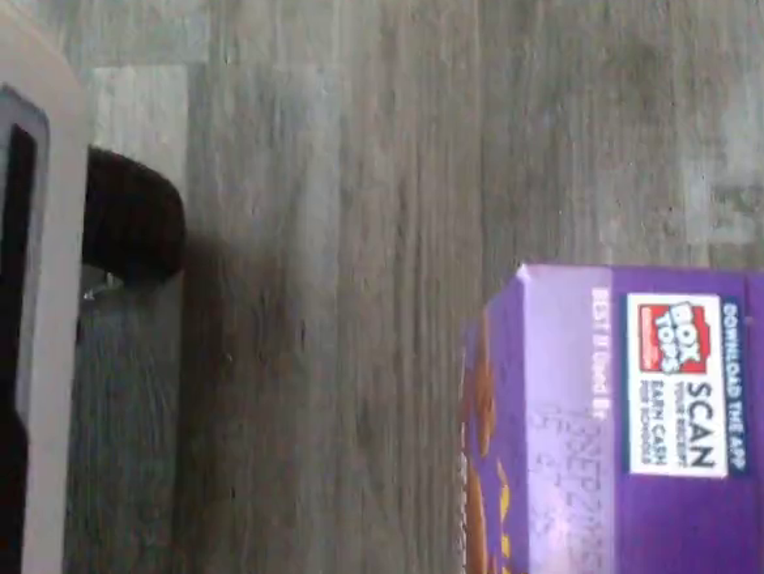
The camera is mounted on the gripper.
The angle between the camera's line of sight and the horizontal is 79°.
